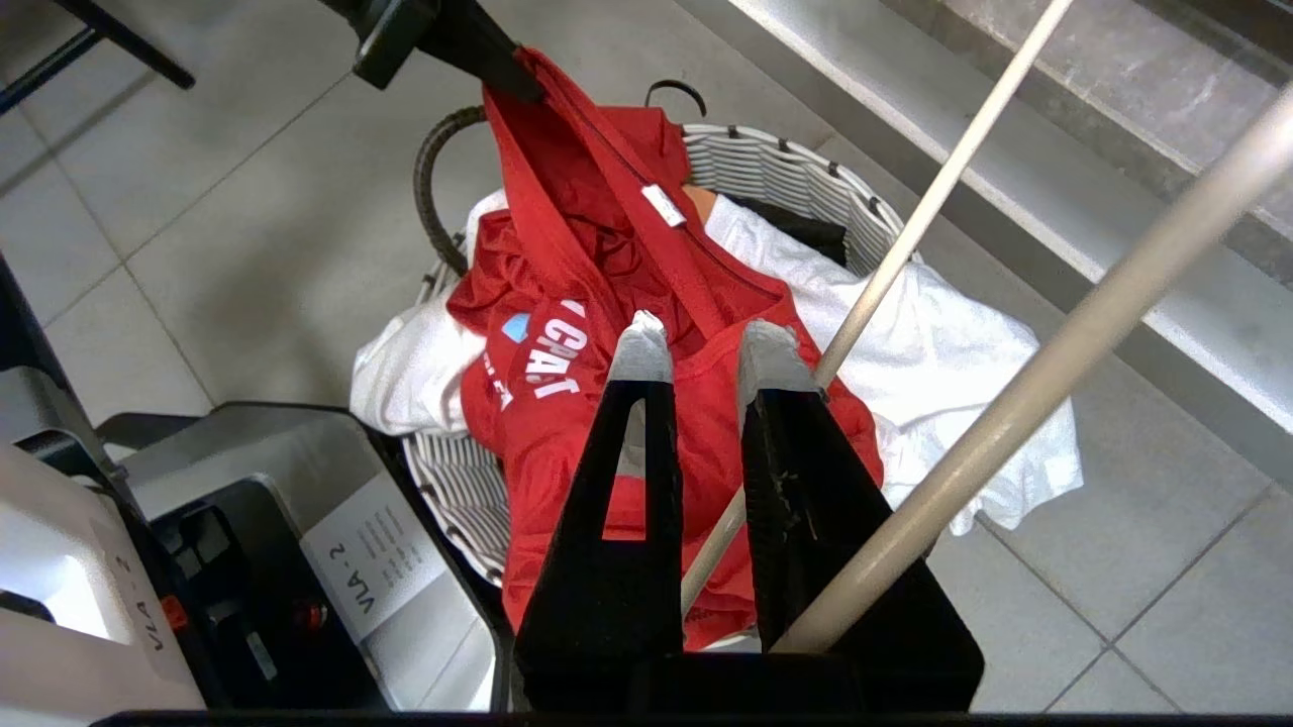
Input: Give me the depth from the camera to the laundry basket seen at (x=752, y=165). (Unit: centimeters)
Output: Close to 48.7 cm.
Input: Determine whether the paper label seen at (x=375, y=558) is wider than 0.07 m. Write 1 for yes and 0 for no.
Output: 1
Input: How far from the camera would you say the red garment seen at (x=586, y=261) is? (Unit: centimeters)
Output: 39.0 cm from the camera.
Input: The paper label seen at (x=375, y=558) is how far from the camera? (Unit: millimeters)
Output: 525 mm from the camera.
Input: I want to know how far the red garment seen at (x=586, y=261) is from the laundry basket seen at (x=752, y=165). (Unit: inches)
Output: Estimated: 6.8 in.
